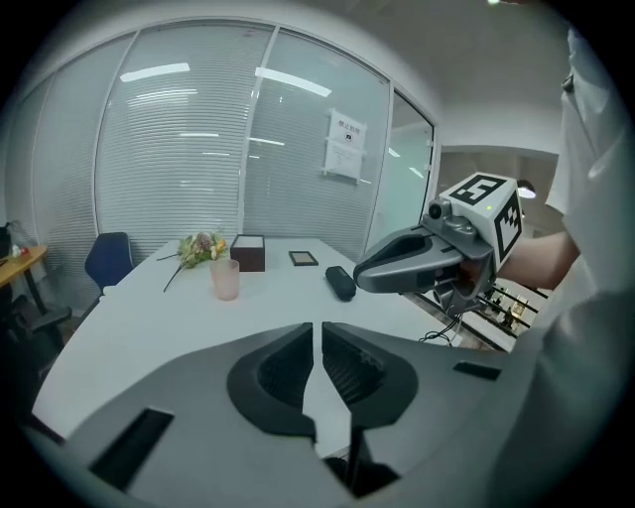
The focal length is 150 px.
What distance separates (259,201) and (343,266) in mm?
655

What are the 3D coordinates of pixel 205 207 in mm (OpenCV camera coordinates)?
(-661, -259, 755)

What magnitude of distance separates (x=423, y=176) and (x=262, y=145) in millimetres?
1906

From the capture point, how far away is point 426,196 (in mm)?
1664

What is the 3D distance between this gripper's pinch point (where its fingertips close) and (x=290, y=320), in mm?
264

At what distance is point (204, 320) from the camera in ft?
0.916

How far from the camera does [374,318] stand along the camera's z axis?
14.59 inches

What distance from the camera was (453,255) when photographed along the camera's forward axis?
0.105 meters

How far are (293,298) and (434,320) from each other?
0.438 m

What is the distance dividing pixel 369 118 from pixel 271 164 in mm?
926

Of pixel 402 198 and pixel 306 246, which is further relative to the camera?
pixel 402 198

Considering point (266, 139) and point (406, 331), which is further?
point (266, 139)

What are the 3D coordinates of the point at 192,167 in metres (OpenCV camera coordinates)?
(-0.708, -0.482, 0.643)

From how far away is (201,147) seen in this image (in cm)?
62.4

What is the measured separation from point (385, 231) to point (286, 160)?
1.195 metres

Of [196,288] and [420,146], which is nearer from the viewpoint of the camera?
[196,288]

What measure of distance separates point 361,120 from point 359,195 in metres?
0.633

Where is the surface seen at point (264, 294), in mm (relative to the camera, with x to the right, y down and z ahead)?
(-155, 128, 420)

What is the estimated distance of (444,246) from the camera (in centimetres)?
12.0

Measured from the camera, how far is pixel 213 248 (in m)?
0.570

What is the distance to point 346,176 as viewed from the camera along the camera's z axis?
105.7 centimetres

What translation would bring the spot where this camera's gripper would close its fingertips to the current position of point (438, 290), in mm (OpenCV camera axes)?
(121, -12, 21)

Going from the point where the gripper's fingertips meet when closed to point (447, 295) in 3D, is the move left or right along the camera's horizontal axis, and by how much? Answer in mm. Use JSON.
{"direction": "right", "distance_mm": 132}

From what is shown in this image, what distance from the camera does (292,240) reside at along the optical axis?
99.8 cm

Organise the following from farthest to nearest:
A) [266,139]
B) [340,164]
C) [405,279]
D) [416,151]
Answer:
[416,151] > [340,164] > [266,139] > [405,279]

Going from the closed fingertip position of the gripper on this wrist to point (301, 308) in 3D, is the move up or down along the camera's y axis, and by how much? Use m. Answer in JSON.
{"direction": "down", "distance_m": 0.101}

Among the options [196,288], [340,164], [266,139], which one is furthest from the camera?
[340,164]
